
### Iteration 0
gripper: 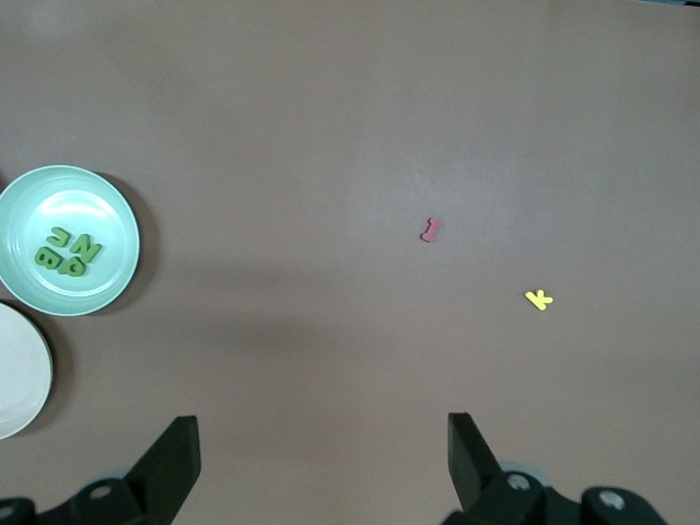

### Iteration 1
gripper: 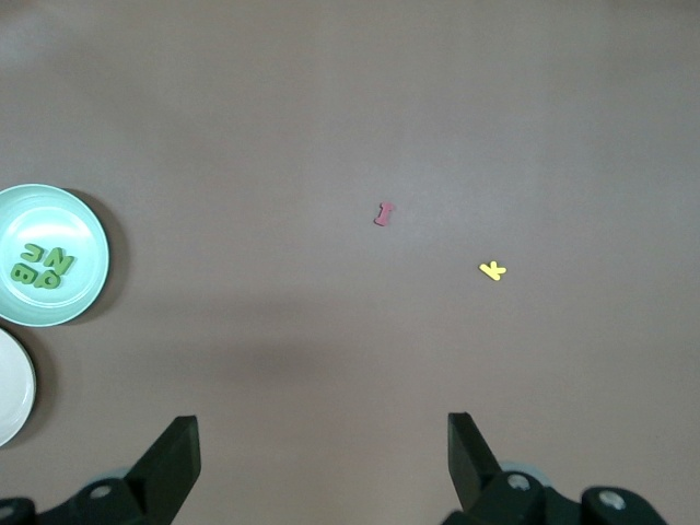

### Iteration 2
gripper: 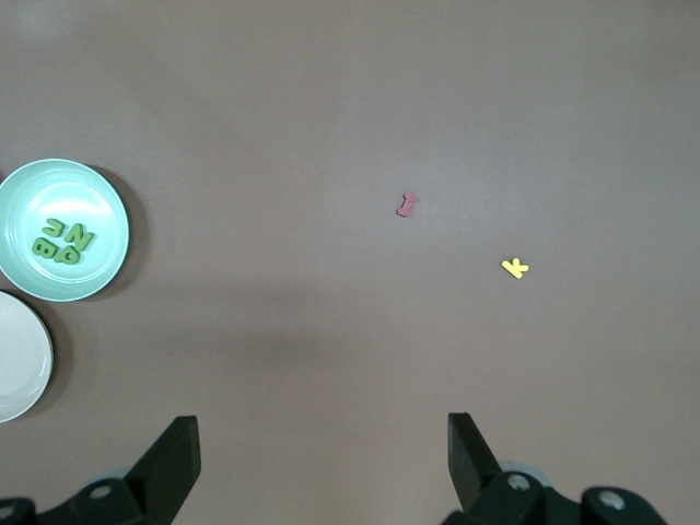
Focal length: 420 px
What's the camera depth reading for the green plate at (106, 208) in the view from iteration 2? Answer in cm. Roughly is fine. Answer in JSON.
{"result_cm": 60}
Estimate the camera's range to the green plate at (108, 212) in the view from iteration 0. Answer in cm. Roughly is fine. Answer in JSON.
{"result_cm": 57}
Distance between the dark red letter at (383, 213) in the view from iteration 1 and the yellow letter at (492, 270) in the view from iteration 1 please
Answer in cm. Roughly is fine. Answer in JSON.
{"result_cm": 18}
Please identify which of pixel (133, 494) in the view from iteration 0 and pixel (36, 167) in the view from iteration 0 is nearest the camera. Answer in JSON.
{"result": "pixel (133, 494) in the view from iteration 0"}
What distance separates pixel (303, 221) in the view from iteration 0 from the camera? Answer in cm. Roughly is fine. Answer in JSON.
{"result_cm": 58}
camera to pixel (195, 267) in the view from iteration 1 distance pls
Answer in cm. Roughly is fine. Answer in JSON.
{"result_cm": 61}
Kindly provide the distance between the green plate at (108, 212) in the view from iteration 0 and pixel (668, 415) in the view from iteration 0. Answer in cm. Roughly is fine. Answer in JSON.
{"result_cm": 83}
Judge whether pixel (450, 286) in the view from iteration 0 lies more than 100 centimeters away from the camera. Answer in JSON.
{"result": false}
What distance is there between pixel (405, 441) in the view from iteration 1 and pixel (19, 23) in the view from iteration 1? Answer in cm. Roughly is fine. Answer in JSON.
{"result_cm": 81}
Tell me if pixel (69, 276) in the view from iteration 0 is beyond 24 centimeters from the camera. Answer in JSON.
{"result": true}
